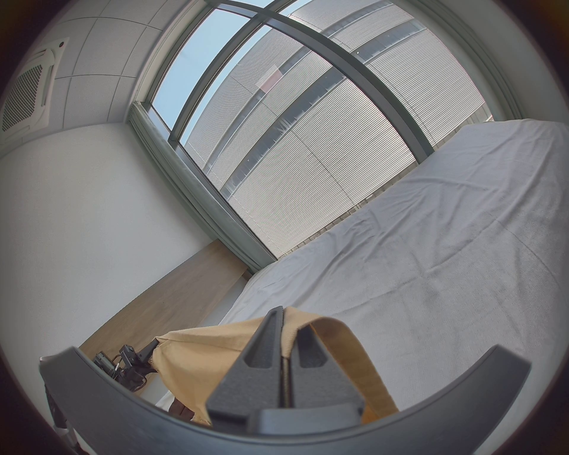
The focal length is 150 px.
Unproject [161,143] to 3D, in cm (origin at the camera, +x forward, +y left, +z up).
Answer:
(111.9, 118.0, 81.4)

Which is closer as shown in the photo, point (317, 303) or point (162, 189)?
point (317, 303)

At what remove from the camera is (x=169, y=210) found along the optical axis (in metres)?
1.212

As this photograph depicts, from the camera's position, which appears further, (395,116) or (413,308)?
(395,116)

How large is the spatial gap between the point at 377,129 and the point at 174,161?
1.643m

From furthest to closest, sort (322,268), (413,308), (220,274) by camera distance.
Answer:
(220,274)
(322,268)
(413,308)

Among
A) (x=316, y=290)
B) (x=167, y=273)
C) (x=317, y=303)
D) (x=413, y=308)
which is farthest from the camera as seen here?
(x=167, y=273)

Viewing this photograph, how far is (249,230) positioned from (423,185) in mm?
1254

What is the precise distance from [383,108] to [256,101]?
35.20 inches

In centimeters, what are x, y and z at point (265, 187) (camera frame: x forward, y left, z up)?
(118.8, 14.6, 31.4)

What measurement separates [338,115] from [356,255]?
90.5 cm

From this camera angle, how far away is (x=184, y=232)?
122.0 centimetres

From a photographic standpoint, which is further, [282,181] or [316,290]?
[282,181]

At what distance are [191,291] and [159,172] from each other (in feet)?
4.143

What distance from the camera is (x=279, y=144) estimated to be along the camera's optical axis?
3.400 ft

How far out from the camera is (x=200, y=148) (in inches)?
49.64

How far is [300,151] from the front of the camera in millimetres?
1006

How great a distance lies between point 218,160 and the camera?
1.243 m

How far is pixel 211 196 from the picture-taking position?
1.217m

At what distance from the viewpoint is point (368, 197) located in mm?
966

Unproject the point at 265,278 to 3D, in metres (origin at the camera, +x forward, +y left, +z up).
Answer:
(1.055, 0.131, -0.358)

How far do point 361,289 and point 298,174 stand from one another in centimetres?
89.8

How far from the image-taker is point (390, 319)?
0.767 ft
